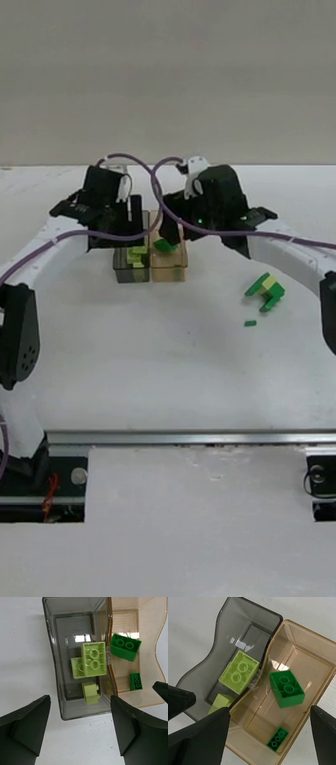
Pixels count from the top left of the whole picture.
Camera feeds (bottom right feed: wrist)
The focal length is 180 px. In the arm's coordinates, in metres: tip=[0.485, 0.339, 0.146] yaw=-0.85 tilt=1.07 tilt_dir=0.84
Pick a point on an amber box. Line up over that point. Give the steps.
Amber box: pixel (323, 664)
Going straight down, the gripper lands at: (289, 714)
Error right in the picture ≈ 0.050 m
Error up in the picture ≈ 0.067 m
Picture right, in the arm's axes = (cos(yaw), sin(yaw)) = (cos(-0.85), sin(-0.85)) = (0.660, -0.751)
Picture up, in the arm's axes = (-sin(yaw), cos(yaw)) = (0.751, 0.660)
Move = error right × picture right + error up × picture up = 0.050 × (0.660, -0.751) + 0.067 × (0.751, 0.660) = (0.083, 0.007) m
New position = tip + move = (0.485, 0.339) + (0.083, 0.007) = (0.568, 0.346) m
Length of the move = √(0.083² + 0.007²) = 0.083 m
Lined up before moving (within 0.02 m)? 0.083 ≥ 0.02, so no
